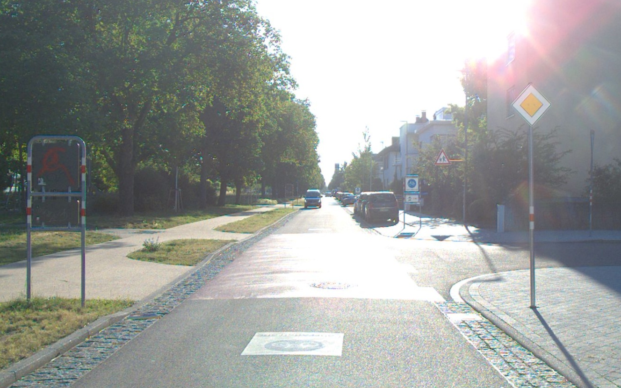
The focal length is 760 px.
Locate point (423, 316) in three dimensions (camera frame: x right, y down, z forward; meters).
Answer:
(1.50, 1.55, 9.93)

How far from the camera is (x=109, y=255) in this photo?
59.1ft

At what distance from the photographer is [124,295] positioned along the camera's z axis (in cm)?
1208

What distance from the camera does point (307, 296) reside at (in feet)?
38.7

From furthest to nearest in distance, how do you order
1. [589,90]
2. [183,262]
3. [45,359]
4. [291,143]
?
1. [291,143]
2. [589,90]
3. [183,262]
4. [45,359]

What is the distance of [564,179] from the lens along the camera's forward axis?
3535 cm

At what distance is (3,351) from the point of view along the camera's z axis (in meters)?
7.69

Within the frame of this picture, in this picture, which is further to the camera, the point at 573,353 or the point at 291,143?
the point at 291,143

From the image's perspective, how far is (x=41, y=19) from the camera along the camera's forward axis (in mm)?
27612

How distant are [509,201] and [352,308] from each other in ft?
79.1

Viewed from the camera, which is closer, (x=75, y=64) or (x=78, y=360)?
(x=78, y=360)

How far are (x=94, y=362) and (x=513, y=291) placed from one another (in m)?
7.24

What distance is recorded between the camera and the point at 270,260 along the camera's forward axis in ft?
57.9

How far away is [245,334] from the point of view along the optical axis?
8521 millimetres

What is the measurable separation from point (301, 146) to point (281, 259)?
53.5 m

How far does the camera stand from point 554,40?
35444 millimetres

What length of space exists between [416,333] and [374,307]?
1941 millimetres

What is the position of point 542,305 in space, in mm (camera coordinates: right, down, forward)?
(3310, 1512, 10599)

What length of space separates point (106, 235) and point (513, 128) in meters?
22.6

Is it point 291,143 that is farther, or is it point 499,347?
point 291,143

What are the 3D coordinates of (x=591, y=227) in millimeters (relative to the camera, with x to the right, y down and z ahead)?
(10493, 1208, 27552)

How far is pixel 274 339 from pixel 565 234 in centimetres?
1977

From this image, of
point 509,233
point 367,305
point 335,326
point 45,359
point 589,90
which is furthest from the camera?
point 589,90
